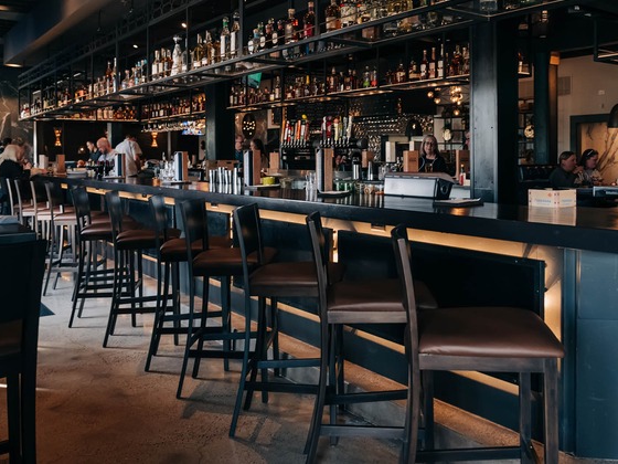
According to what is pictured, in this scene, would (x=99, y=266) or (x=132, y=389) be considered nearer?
(x=132, y=389)

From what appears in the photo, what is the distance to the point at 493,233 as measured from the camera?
2521 mm

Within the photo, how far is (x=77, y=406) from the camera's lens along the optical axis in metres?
3.39

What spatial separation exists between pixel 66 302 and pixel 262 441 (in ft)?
11.9

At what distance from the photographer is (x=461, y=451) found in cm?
201

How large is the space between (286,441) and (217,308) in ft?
8.13

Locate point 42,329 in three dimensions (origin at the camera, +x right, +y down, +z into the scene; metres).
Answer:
(-1.95, 0.72, 5.00)

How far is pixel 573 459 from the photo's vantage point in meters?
2.48

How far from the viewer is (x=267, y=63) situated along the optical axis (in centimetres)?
578

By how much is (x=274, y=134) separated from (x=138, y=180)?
634cm

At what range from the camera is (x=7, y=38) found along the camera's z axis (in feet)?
42.1

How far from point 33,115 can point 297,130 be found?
5906 millimetres

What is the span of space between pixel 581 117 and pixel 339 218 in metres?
10.4

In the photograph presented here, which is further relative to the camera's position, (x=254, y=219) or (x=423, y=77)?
(x=423, y=77)

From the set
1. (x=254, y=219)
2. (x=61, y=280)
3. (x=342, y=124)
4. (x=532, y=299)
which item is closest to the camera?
(x=532, y=299)

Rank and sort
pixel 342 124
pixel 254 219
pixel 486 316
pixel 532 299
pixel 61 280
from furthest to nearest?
pixel 342 124
pixel 61 280
pixel 254 219
pixel 532 299
pixel 486 316

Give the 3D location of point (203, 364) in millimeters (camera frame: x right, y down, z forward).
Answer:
(-635, 796, 4083)

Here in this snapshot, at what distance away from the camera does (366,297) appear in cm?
245

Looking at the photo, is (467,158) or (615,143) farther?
(615,143)

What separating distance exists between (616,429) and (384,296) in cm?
98

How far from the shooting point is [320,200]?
3594mm

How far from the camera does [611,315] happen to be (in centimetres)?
239

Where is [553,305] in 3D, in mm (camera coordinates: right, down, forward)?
(941, 282, 2549)
